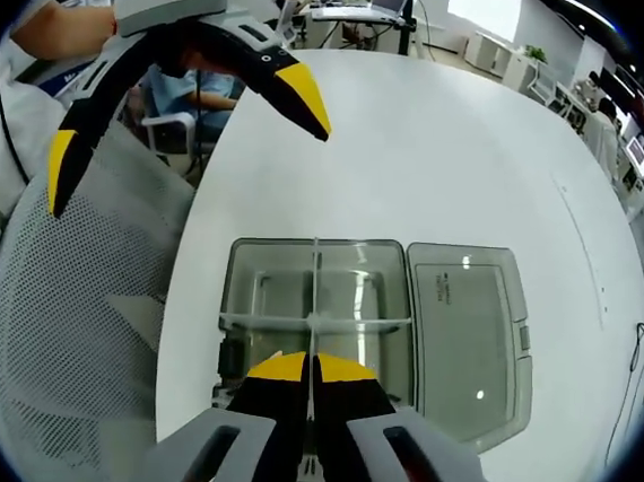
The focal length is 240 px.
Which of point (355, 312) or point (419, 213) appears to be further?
point (419, 213)

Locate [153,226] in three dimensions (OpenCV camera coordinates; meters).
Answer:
(-0.167, -0.016, 0.194)

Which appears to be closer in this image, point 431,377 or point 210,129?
point 431,377

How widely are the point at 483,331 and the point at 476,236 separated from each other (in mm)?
104

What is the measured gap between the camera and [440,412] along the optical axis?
0.371ft

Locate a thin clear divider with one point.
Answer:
(320, 290)

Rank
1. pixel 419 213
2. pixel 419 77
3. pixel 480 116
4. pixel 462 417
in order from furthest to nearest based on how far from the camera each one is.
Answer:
pixel 419 77
pixel 480 116
pixel 419 213
pixel 462 417

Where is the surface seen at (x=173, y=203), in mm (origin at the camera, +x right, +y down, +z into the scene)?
(-157, -41, 216)

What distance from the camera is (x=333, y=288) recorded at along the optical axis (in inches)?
7.18

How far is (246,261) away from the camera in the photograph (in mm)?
160

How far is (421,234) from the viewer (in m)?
0.208

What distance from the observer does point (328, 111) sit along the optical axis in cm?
31.0

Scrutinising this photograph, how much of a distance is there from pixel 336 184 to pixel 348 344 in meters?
0.152

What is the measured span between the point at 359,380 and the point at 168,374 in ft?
0.539

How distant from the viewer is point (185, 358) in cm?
15.3

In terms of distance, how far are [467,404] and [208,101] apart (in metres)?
1.045

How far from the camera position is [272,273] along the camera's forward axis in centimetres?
18.9

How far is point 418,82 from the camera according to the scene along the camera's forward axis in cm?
38.6

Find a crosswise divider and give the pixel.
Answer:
[266, 323]
